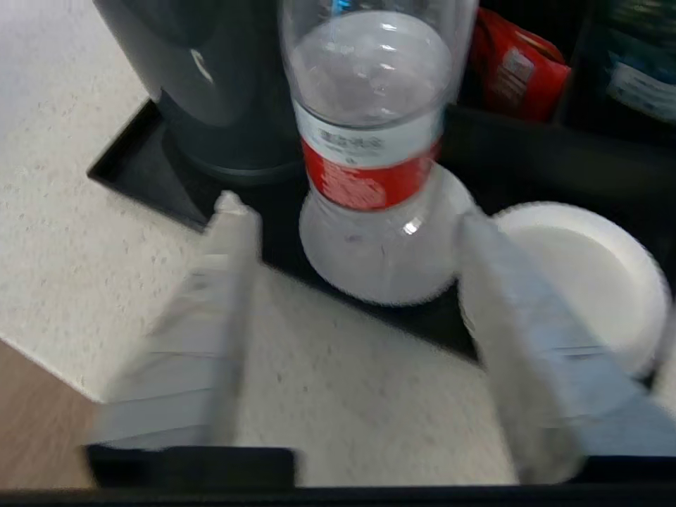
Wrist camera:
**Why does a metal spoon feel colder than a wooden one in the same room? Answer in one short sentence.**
Metal conducts heat away from your hand faster than wood does.

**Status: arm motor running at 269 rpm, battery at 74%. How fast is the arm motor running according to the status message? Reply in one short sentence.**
The arm motor is running at 269 rpm.

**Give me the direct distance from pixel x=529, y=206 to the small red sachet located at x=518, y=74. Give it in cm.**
7.3

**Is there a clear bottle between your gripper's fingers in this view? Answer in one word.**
Yes

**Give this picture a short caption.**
Gripper reaching toward a bottle on a tray

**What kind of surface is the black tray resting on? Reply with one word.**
Countertop

